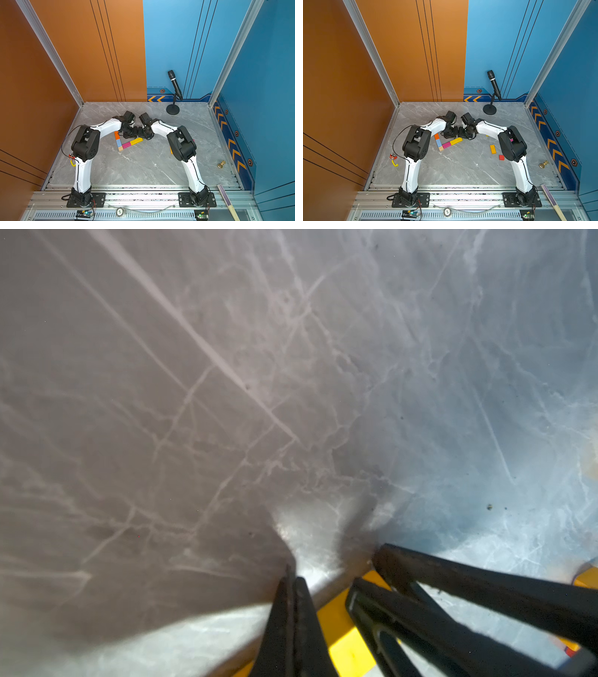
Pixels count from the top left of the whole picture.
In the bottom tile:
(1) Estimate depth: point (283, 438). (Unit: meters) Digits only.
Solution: 0.080
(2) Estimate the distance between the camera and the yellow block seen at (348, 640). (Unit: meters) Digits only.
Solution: 0.096
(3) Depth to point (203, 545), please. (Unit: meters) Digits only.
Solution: 0.080
